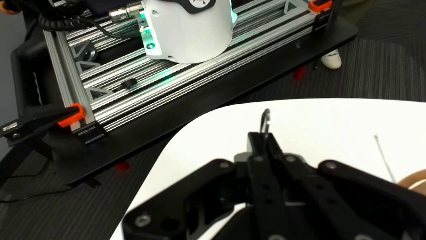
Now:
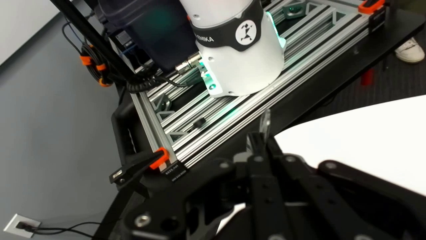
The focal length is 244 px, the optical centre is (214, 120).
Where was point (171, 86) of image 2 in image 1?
[100, 33]
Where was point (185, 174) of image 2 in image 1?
[102, 137]
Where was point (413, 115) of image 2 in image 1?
[331, 115]
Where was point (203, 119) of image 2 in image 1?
[134, 80]
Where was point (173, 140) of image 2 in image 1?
[94, 97]
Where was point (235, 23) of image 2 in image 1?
out of view
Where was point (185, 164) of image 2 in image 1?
[105, 127]
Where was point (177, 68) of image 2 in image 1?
[111, 14]
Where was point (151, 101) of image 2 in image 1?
[70, 46]
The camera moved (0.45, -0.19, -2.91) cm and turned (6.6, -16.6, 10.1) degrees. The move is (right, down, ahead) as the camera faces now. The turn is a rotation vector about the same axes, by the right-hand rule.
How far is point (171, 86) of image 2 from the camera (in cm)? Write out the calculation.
Match in image 1: (100, 33)
Lens distortion: small
Without the rotation = (100, 33) rotated by (-6.6, 16.6, -10.1) degrees = (170, 83)
Shift in y = 83 - 86 = -3 px, too small to triangulate
Depth ≈ 57.6 cm
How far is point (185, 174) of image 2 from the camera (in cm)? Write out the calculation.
Match in image 1: (102, 137)
Lens distortion: small
Without the rotation = (102, 137) rotated by (-6.6, 16.6, -10.1) degrees = (185, 175)
Shift in y = 175 - 174 = 1 px, too small to triangulate
Depth ≈ 44.9 cm
